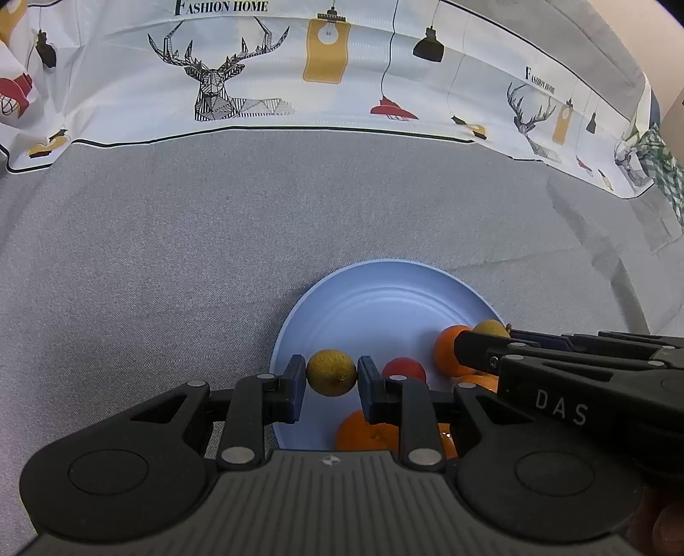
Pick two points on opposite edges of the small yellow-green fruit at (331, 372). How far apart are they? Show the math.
True span: about 2.3 cm
Endpoints: (331, 349), (331, 397)
Apparent span = 397 - 349 = 48 px
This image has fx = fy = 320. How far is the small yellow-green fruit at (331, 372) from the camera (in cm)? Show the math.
Depth = focal length * true span / apparent span = 320 * 2.3 / 48 = 15.3 cm
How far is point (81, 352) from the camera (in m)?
0.163
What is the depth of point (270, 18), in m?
0.310
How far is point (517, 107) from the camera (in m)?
0.510
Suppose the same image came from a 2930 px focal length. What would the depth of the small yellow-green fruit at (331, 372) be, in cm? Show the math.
Depth = focal length * true span / apparent span = 2930 * 2.3 / 48 = 140.4 cm
